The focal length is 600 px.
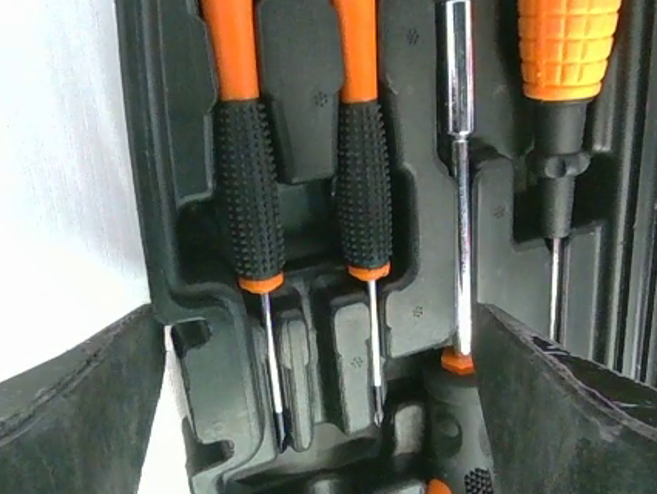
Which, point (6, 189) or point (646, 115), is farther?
point (646, 115)

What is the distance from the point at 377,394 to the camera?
169mm

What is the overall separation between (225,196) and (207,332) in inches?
1.22

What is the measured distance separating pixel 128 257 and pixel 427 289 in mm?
80

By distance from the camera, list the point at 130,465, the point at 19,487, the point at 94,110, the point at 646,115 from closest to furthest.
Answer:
the point at 19,487, the point at 130,465, the point at 94,110, the point at 646,115

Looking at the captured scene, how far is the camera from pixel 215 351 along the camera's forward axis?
0.137m

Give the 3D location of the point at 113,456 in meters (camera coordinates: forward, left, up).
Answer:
(0.114, 0.041, -0.040)

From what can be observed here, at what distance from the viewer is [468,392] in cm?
17.2

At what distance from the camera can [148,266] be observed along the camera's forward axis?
0.130 m

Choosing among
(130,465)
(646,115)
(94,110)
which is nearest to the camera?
(130,465)

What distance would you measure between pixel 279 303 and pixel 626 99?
0.376 ft

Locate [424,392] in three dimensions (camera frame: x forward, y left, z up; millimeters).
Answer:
(180, -29, -44)

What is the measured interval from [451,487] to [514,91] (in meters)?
0.118

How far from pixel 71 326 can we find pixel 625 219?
0.165m

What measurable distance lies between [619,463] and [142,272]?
12.2 centimetres

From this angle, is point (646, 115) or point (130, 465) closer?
point (130, 465)

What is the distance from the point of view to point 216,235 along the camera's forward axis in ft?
0.452

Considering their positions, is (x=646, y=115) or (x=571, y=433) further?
(x=646, y=115)

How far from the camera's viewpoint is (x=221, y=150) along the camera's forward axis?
0.427ft

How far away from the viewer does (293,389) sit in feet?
0.512

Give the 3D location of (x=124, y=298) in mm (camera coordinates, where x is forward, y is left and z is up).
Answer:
(159, 54, -14)

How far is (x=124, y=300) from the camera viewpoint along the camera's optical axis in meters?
0.159

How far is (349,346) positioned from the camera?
159 millimetres
